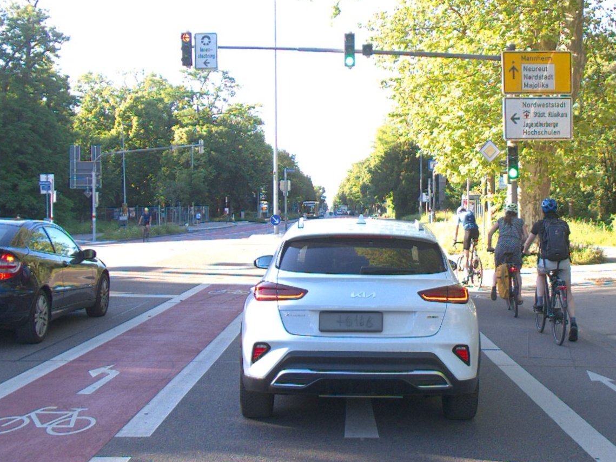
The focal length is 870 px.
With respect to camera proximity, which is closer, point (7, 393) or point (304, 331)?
point (304, 331)

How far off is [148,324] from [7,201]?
53.1 meters

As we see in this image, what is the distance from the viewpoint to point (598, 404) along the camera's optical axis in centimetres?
727

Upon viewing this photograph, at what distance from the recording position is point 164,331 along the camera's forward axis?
1149cm

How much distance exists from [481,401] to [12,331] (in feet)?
20.9

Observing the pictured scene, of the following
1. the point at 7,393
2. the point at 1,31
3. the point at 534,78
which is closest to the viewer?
the point at 7,393

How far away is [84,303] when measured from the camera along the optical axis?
12379 millimetres

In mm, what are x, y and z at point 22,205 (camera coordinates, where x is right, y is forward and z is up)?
(-19796, 62630, 1741)

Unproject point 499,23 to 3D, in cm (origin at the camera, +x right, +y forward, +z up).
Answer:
(496, 2221, 512)

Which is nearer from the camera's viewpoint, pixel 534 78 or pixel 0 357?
pixel 0 357

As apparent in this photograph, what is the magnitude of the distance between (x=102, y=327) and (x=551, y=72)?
1421 centimetres

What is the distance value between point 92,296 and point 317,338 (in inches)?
289

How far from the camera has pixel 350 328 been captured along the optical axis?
6017 millimetres

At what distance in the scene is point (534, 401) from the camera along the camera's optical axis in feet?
24.3

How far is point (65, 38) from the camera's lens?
209 ft

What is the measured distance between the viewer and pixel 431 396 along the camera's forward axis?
20.0ft

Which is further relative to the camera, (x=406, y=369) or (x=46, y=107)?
(x=46, y=107)

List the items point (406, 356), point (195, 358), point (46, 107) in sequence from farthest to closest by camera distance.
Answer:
point (46, 107) > point (195, 358) > point (406, 356)

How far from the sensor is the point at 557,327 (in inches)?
434

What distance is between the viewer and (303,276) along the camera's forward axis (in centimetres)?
618

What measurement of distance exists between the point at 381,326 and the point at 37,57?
213 ft

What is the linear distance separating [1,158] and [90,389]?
200 feet

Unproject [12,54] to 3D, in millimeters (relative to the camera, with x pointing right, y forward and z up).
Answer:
(-21166, 64361, 12049)
